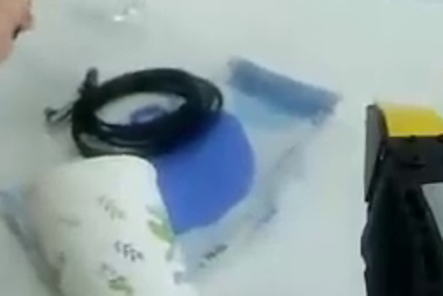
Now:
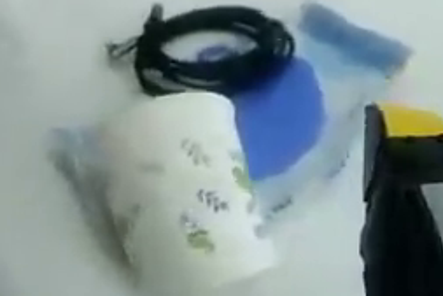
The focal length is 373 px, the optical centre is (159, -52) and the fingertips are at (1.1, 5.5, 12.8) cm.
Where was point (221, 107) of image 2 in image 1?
[139, 168]
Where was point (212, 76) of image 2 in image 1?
[142, 136]
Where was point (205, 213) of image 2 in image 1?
[122, 262]
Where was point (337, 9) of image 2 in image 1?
[263, 63]
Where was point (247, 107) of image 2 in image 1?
[172, 166]
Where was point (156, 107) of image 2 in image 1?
[74, 170]
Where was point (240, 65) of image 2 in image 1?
[168, 125]
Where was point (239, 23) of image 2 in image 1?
[168, 84]
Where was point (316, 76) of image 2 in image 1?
[243, 129]
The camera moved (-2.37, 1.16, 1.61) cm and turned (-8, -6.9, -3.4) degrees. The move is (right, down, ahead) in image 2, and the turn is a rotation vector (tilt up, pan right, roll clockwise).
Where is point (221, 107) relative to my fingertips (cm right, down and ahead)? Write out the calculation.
Match in image 1: (139, 168)
Lens distortion: too large to triangulate
Estimated depth ≈ 14.7 cm
Right of the camera ≈ 2.6 cm
Down from the camera ≈ 6.8 cm
Offset = (right, down, depth) - fingertips = (2.6, 6.8, 14.7) - (1.1, 5.5, 12.8) = (1.5, 1.3, 1.9) cm
If I closed now, would that point be between the fingertips? no
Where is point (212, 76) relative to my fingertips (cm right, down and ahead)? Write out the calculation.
Match in image 1: (142, 136)
Lens distortion: too large to triangulate
Estimated depth ≈ 21.6 cm
Right of the camera ≈ 3.2 cm
Down from the camera ≈ 7.8 cm
Offset = (right, down, depth) - fingertips = (3.2, 7.8, 21.6) - (1.1, 5.5, 12.8) = (2.1, 2.3, 8.8) cm
If I closed now, would that point be between the fingertips? no
